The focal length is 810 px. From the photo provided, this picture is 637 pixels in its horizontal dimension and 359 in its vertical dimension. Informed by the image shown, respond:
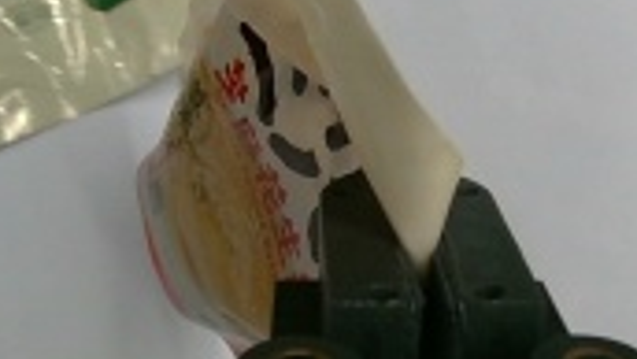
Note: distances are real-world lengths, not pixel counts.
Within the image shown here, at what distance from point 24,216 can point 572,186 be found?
0.21 m

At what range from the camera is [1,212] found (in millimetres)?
251

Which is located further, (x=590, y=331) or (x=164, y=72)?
(x=590, y=331)

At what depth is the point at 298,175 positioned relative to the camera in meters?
0.11

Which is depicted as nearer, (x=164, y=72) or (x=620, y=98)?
(x=164, y=72)

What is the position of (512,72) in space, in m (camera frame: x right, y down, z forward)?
(0.078, -0.043, 0.321)

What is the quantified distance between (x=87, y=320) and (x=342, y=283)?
0.19 meters

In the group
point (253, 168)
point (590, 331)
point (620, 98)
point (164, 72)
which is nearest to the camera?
point (253, 168)

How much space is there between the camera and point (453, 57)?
31.3 cm

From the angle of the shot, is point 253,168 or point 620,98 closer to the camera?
point 253,168

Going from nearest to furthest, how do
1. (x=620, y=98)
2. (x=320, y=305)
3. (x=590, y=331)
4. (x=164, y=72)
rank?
(x=320, y=305), (x=164, y=72), (x=590, y=331), (x=620, y=98)

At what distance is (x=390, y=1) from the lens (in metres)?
0.31

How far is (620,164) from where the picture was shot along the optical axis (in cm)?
33.0

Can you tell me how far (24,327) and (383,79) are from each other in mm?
191

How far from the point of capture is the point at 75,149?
262mm

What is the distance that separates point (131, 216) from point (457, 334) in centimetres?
20.2

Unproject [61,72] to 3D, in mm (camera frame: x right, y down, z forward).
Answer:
(-83, -35, 262)

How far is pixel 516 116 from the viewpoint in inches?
12.52

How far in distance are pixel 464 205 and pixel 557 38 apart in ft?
0.84

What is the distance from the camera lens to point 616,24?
34.2 centimetres

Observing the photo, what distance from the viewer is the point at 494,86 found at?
1.041 feet

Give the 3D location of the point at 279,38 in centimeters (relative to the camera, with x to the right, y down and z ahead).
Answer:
(-0.5, -1.7, 9.9)

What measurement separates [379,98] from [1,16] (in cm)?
20.0
